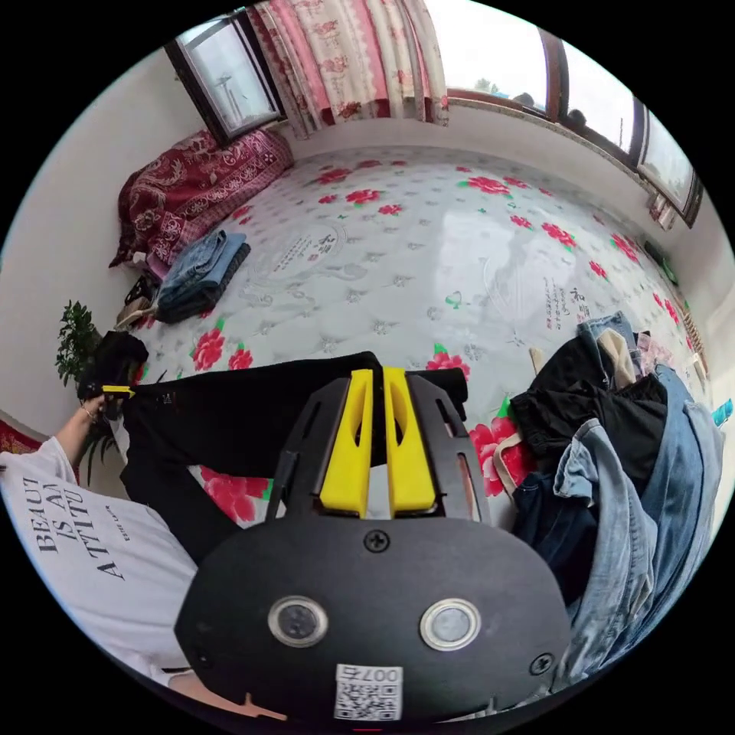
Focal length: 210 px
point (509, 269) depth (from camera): 51.5 cm
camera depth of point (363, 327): 52.1 cm
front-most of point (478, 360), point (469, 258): point (478, 360)
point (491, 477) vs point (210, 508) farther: point (210, 508)
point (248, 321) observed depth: 60.9 cm
